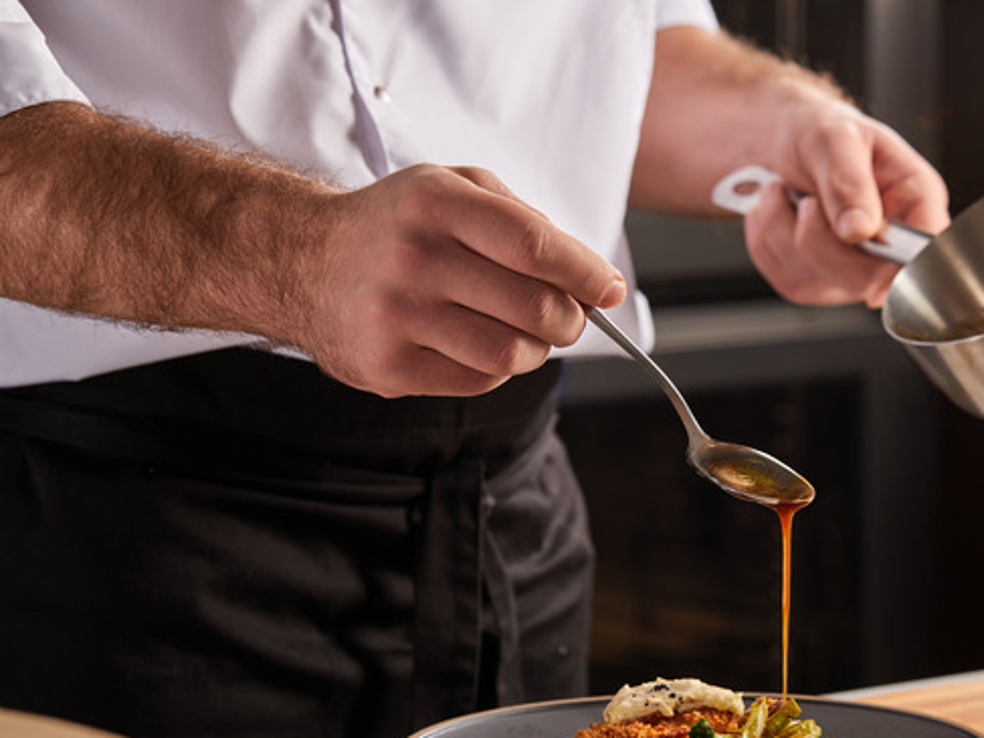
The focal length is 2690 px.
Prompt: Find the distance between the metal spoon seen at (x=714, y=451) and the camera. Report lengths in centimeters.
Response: Around 127.8 cm

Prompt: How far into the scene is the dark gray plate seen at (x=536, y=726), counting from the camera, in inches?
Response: Around 51.5 in

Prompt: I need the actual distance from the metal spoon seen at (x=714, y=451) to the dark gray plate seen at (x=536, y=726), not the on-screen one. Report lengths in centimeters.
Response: Around 16.2 cm

